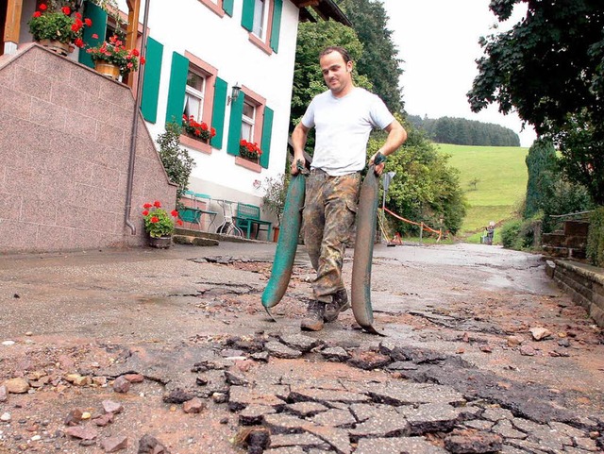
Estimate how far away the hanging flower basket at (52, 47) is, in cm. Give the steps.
Endpoints: (39, 41), (70, 52)
Real size ≈ 41.6 cm
Apparent size = sqrt((70 - 39)^2 + (52 - 41)^2) = 33 px
Focal length ≈ 600 px
Depth = focal length * real size / apparent size = 600 * 41.6 / 33 = 756.4 cm
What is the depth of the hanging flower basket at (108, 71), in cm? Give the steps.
Endpoints: (94, 63), (120, 75)
Real size ≈ 38.9 cm
Apparent size = sqrt((120 - 94)^2 + (75 - 63)^2) = 29 px
Depth = focal length * real size / apparent size = 600 * 38.9 / 29 = 804.8 cm
